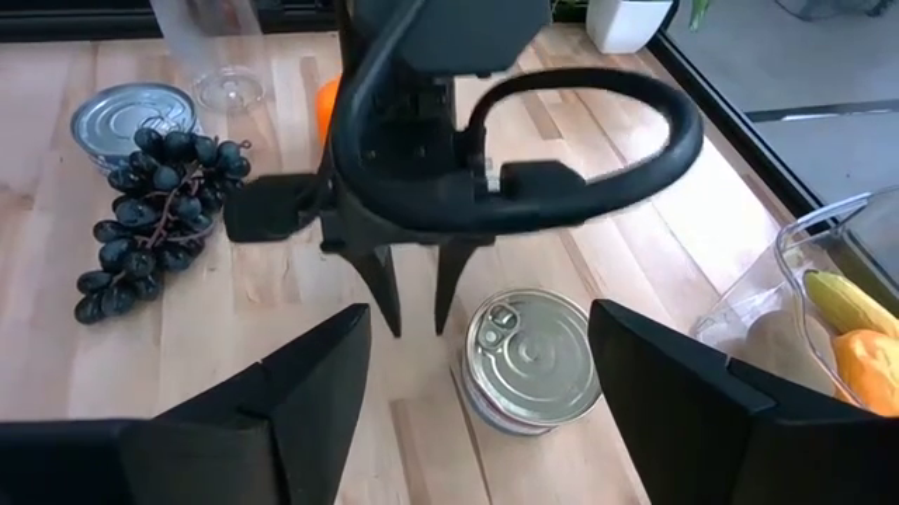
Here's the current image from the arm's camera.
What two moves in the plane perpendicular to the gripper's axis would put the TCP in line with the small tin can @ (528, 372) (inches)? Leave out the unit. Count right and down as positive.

[1.5, 4.2]

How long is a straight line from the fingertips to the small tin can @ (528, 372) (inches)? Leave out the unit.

6.8

